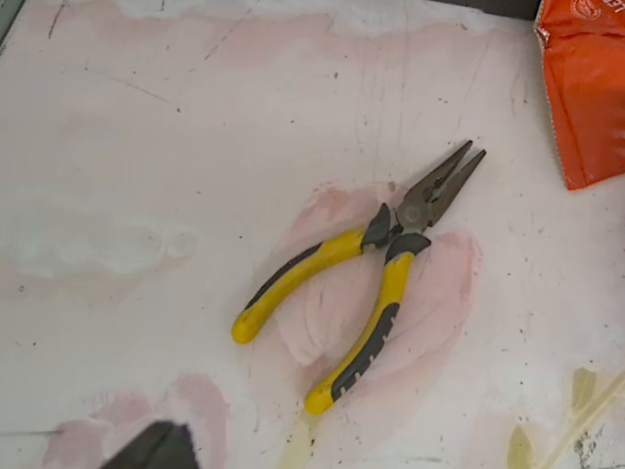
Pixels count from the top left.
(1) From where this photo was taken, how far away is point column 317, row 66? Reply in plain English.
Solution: Roughly 413 mm.
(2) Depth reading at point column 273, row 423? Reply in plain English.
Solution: Approximately 333 mm.
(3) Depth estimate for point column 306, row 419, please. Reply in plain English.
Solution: Approximately 331 mm.
